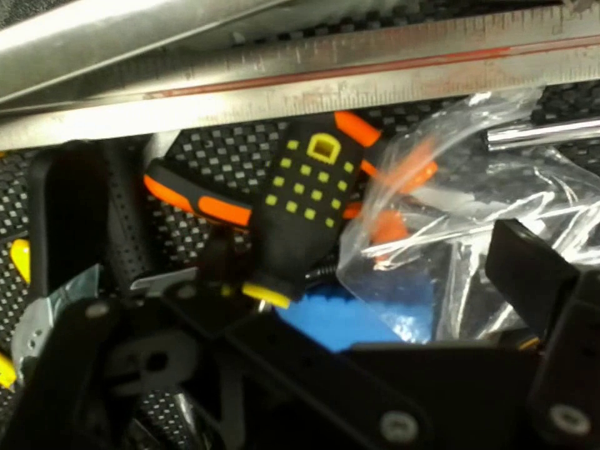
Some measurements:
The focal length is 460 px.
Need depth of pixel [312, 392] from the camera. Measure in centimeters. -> 7.4 centimeters
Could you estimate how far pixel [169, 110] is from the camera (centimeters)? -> 19.2 centimeters
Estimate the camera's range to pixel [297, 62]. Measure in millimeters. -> 182 millimeters
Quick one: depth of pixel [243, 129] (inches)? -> 8.2 inches
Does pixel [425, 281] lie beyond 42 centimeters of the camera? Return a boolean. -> false
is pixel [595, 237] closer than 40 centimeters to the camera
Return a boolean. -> true
